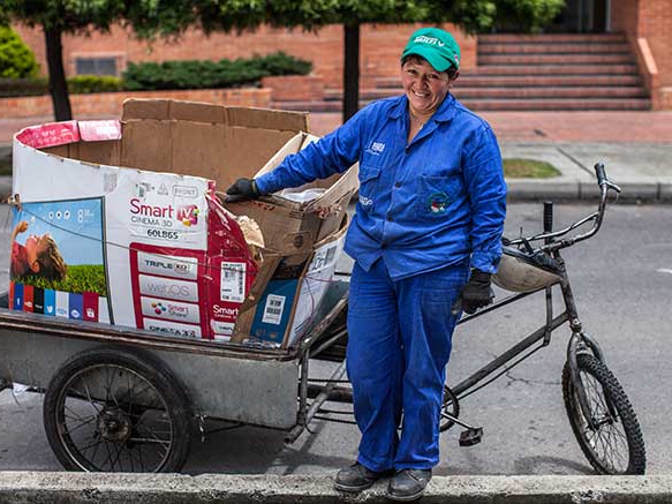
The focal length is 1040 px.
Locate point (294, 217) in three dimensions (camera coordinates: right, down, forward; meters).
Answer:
(-0.17, -0.14, 4.30)

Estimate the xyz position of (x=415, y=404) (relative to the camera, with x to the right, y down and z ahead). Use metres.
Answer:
(0.31, 0.59, 4.01)

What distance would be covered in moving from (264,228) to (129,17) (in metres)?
8.18

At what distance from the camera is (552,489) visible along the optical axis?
13.4 feet

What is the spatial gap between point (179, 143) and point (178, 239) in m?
0.91

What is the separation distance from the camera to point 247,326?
4325 mm

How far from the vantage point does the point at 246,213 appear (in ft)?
14.3

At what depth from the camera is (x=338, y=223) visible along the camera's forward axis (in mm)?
4598

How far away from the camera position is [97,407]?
4.75 meters

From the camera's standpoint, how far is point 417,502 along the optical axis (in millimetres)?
4074

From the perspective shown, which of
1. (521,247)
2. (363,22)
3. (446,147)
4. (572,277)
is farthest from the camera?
(363,22)

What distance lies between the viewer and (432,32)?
382 cm

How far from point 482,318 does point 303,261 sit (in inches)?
120

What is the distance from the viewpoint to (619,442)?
4473 millimetres

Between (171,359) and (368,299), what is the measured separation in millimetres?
913

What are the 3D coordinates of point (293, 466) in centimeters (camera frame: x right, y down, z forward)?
(-20, 100, 482)

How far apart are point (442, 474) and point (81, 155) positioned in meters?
2.30

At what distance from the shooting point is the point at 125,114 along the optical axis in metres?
5.04

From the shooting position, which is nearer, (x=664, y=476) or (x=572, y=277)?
(x=664, y=476)

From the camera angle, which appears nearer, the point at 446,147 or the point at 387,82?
the point at 446,147

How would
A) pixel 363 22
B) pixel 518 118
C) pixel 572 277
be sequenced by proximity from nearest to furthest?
pixel 572 277, pixel 363 22, pixel 518 118

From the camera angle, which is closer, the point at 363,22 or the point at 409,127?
the point at 409,127

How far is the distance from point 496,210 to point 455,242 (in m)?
0.19
